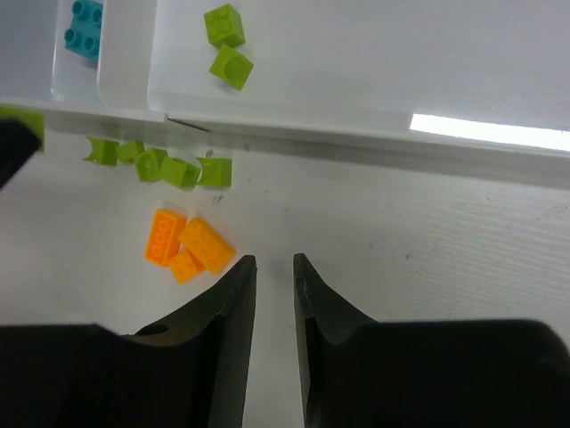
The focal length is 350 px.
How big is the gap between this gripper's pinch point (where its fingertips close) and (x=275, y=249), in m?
0.047

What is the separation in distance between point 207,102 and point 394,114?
10.3 cm

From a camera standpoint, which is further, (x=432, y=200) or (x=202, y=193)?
(x=202, y=193)

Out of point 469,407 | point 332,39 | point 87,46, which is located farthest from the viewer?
point 87,46

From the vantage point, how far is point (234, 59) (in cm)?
17.8

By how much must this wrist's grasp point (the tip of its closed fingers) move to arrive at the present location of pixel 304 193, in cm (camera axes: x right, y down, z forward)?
(1.4, -3.1, 4.0)

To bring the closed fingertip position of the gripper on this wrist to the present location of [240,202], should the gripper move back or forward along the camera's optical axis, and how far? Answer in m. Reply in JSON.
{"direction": "forward", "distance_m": 0.053}

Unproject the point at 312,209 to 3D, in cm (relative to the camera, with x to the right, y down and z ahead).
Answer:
(1.3, -0.4, 18.8)

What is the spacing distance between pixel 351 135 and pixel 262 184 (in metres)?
0.059

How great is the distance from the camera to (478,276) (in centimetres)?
16.3

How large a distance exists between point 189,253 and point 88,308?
0.102m

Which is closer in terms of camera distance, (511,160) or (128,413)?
(128,413)

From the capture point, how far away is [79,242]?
245 mm

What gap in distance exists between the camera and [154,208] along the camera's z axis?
222 millimetres

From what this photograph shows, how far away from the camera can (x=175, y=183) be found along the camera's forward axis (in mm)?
198

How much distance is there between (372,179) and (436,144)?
0.034 meters

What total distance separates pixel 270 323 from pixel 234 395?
3.82 inches

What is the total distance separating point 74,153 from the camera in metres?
0.242

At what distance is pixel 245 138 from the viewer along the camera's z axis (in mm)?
199

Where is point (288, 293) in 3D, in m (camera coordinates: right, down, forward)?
(0.001, 0.043, 0.196)

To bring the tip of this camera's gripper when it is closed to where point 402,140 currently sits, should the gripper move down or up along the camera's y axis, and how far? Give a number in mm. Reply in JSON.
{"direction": "up", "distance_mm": 53}

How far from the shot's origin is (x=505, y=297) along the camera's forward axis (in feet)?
0.525

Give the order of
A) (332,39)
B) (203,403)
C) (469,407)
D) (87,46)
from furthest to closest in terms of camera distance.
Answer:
(87,46) > (332,39) > (203,403) > (469,407)

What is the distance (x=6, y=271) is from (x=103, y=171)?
0.418 ft

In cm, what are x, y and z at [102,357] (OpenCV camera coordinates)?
(-2.0, 1.5, 3.8)

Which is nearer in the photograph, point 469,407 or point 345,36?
point 469,407

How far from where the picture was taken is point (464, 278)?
165mm
